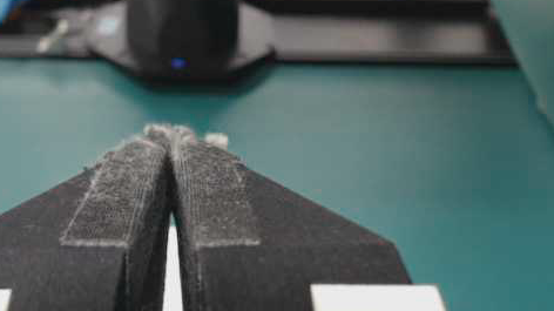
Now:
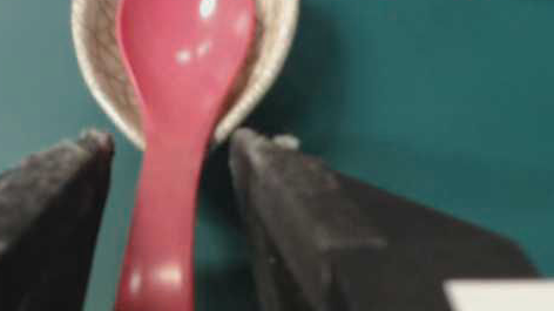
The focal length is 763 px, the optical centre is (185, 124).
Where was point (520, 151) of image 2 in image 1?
out of view
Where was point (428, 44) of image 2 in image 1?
out of view
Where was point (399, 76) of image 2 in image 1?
out of view
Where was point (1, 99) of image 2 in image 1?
out of view
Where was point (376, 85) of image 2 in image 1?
out of view
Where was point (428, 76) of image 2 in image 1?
out of view
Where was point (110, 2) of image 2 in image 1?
out of view
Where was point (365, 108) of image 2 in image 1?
out of view
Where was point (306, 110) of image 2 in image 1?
out of view
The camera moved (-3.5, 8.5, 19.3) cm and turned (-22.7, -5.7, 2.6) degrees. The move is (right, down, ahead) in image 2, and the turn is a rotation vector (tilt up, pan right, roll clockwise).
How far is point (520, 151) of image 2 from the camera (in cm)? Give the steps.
Match in image 1: out of view, so can't triangulate
Depth by eye ≈ 20.7 cm
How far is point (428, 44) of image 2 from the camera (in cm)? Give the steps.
Match in image 1: out of view, so can't triangulate
Depth by eye ≈ 23.1 cm
